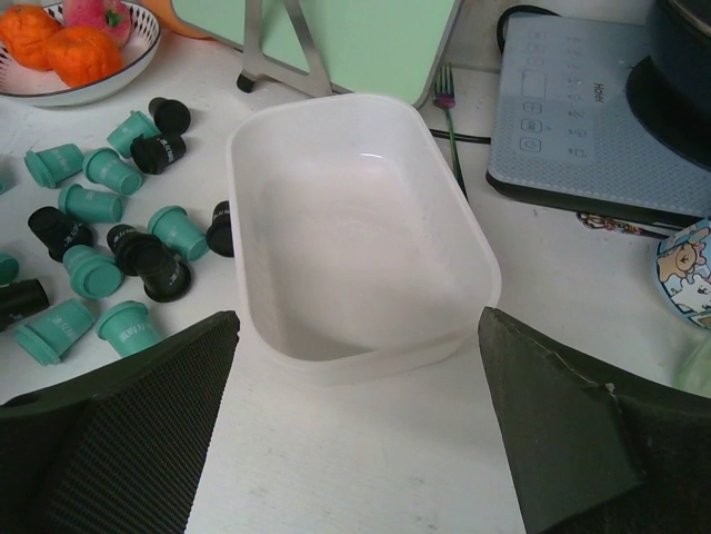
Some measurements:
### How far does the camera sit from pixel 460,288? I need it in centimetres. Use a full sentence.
Seen from the camera, pixel 460,288 lies at a depth of 32.4 centimetres.

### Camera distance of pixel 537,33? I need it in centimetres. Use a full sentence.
The distance between the lens and pixel 537,33 is 46.1 centimetres.

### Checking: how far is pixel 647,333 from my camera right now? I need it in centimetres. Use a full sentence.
Pixel 647,333 lies at roughly 31.6 centimetres from the camera.

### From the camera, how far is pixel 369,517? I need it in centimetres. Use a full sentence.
Pixel 369,517 is at a depth of 24.9 centimetres.

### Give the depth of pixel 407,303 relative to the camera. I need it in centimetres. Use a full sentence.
The distance from the camera to pixel 407,303 comes out to 33.0 centimetres.

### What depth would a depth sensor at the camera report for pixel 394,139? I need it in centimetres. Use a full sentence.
Pixel 394,139 appears at a camera distance of 39.0 centimetres.

